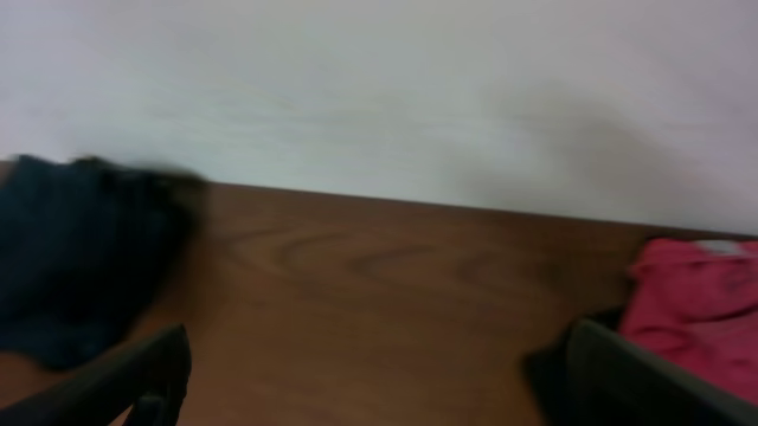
The coral cloth seen at (691, 317) is on the left or the right of the end effector? Reply in plain English.
Easy: right.
How much more forward travel do the fingers need to be level with the coral cloth seen at (691, 317) in cm? Reply in plain English.
21.6 cm from the fingertips.
